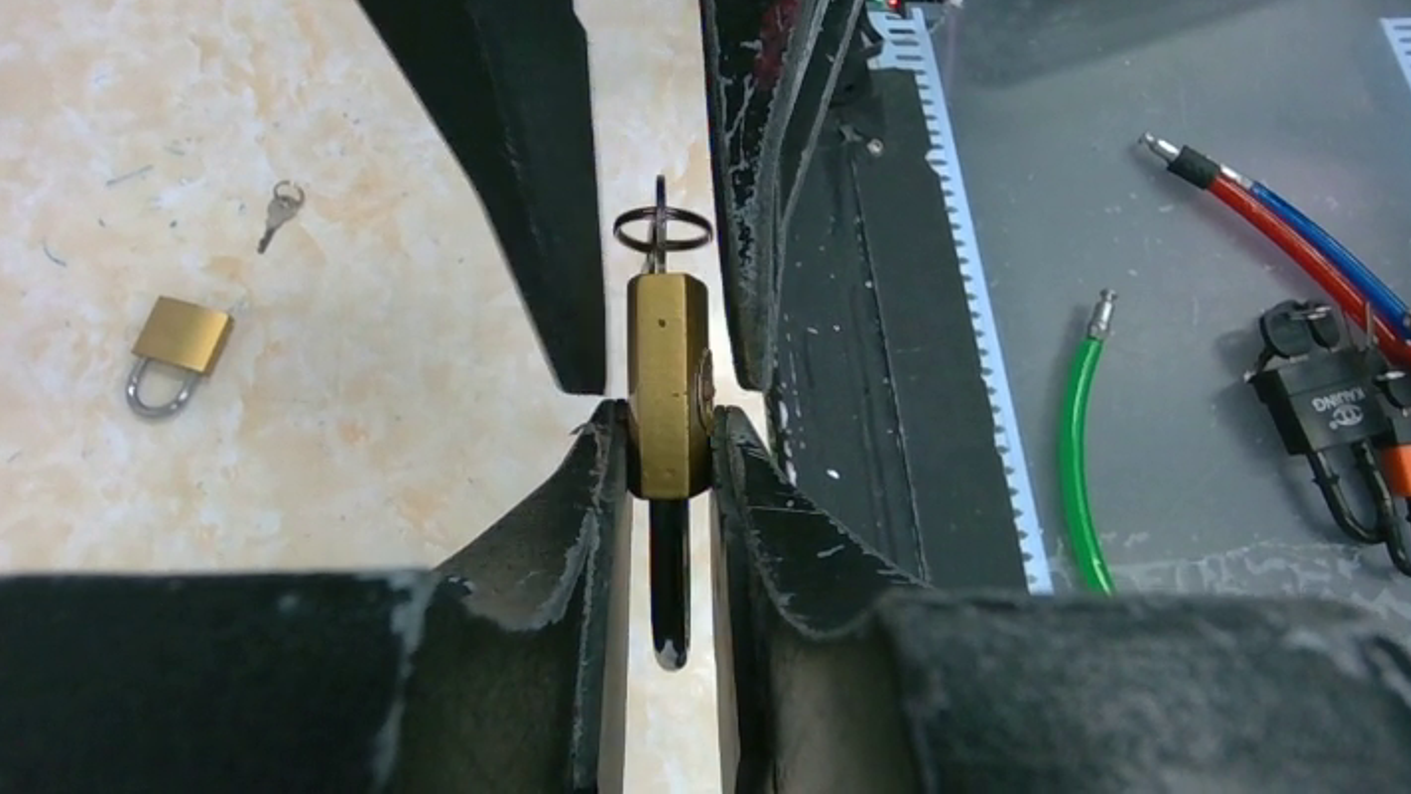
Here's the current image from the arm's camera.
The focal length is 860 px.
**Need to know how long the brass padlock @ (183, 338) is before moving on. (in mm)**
58 millimetres

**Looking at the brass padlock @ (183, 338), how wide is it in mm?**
38 millimetres

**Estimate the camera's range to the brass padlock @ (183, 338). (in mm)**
414 millimetres

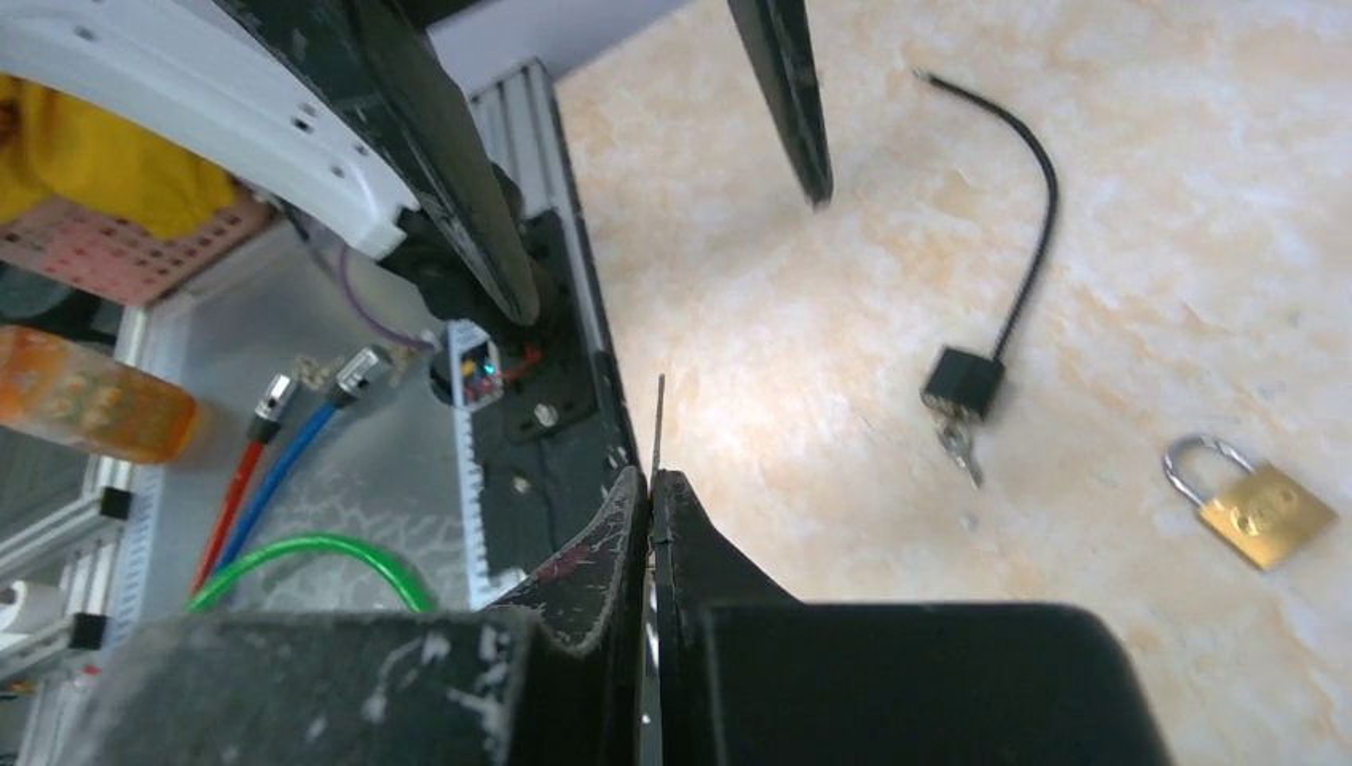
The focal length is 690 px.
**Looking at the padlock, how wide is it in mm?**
36 millimetres

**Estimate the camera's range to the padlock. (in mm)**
285 millimetres

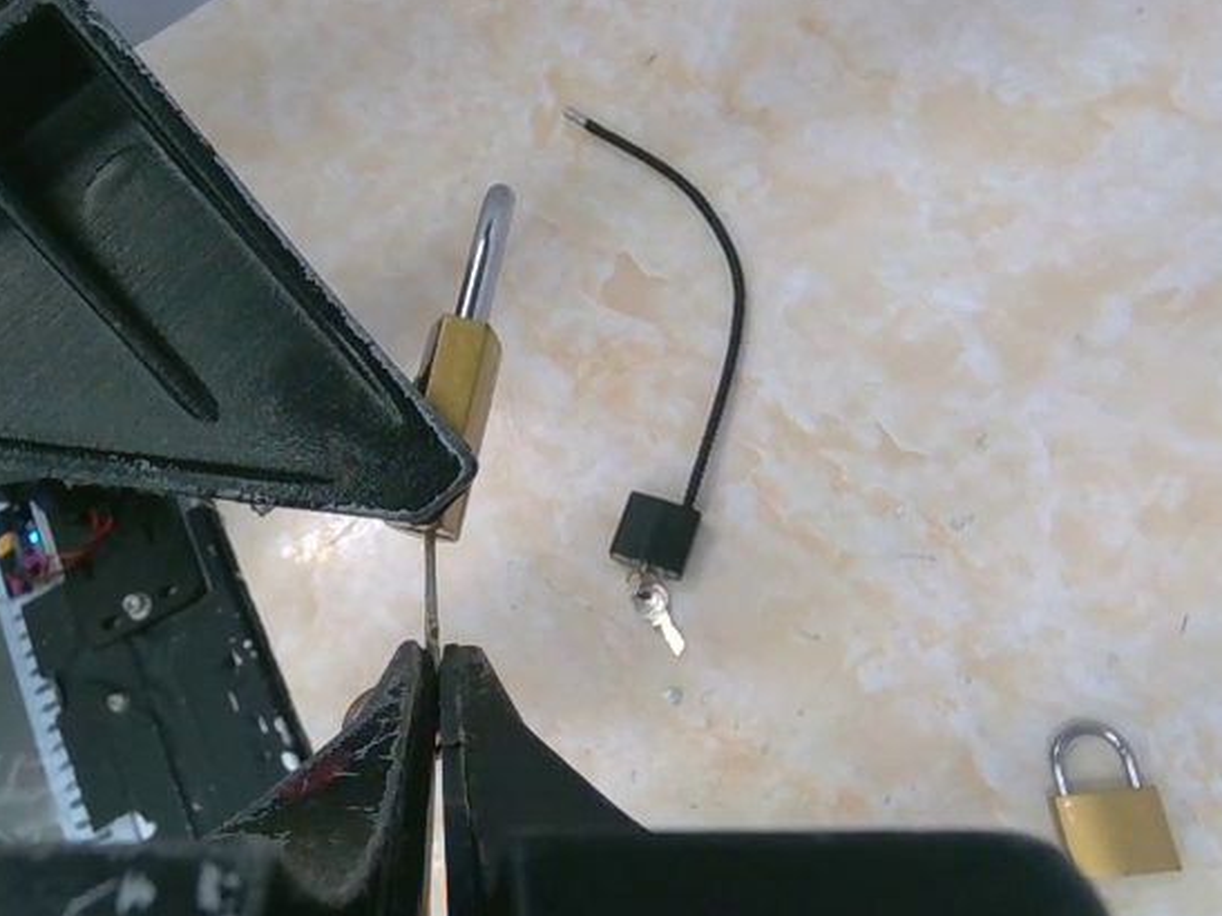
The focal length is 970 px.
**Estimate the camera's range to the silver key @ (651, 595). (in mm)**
442 millimetres

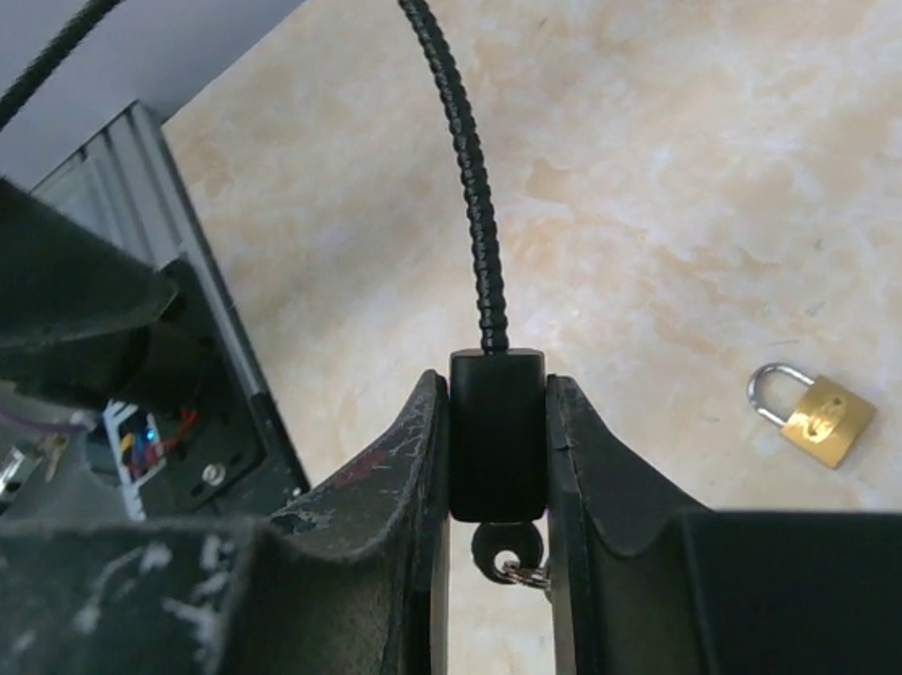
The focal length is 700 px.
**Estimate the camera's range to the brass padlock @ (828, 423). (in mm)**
345 millimetres

